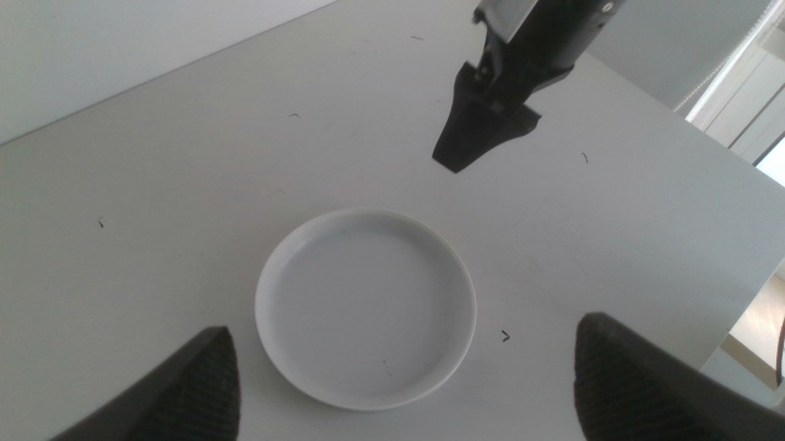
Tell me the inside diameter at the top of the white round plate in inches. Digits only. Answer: 7.5
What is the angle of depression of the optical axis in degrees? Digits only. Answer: 52
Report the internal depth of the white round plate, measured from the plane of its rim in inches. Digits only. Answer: 0.8
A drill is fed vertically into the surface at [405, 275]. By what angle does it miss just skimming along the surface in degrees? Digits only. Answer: 87
